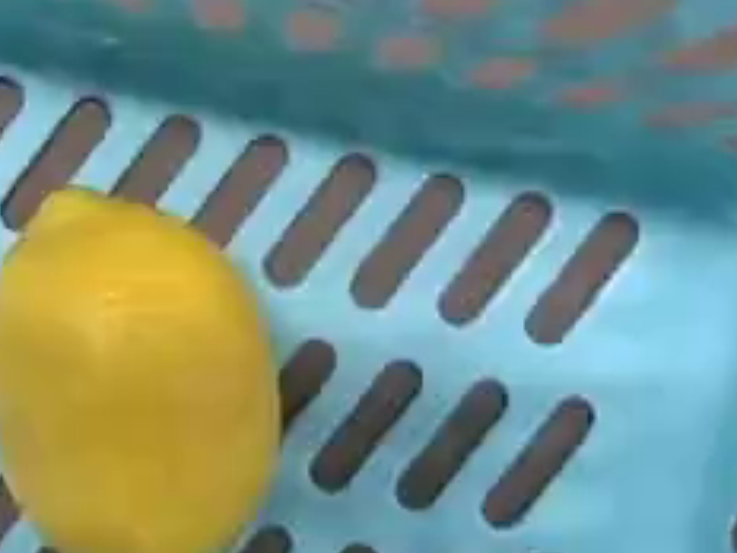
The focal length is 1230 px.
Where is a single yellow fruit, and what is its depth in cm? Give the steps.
Location: (135, 386)
Opposite edges: (33, 526), (225, 249)
Size in the image = √((225 - 33)² + (526 - 249)²) = 337 px
Physical size ≈ 7.1 cm
Depth = focal length · physical size / size in the image = 1230 · 7.1 / 337 = 25.9 cm
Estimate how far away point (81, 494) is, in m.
0.250
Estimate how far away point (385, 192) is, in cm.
30.0
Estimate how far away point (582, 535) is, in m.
0.305
